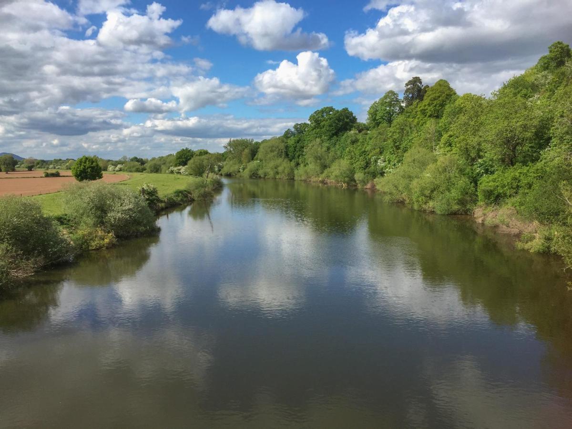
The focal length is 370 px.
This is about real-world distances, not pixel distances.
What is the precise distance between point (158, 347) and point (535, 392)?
45.6 feet

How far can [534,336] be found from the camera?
16031 millimetres

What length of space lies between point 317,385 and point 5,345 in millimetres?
13153

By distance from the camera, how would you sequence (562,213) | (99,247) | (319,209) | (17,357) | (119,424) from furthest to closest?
(319,209)
(99,247)
(562,213)
(17,357)
(119,424)

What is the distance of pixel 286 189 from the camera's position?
7950 centimetres

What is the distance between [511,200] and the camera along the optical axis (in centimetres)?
3297

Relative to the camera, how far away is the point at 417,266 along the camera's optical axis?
25406 millimetres

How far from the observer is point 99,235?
30.2 metres

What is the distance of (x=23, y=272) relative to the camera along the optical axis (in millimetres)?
22469

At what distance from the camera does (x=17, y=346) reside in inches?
607

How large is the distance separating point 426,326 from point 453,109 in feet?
150

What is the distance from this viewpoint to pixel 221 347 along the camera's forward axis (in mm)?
15062

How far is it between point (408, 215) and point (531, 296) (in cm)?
2557

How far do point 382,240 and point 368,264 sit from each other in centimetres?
768

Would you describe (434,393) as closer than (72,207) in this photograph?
Yes

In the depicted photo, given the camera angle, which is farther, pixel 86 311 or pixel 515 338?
pixel 86 311

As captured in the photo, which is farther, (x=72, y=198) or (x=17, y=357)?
(x=72, y=198)

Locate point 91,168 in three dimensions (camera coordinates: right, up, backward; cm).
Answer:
(-3023, 716, -5747)

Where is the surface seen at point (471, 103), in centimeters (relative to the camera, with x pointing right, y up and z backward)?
(2127, 1275, -4231)

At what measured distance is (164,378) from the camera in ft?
43.0

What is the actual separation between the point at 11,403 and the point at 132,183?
5829 cm

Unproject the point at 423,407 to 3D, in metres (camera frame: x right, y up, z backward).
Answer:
(4.37, -6.13, -11.74)

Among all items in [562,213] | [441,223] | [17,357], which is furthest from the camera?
[441,223]
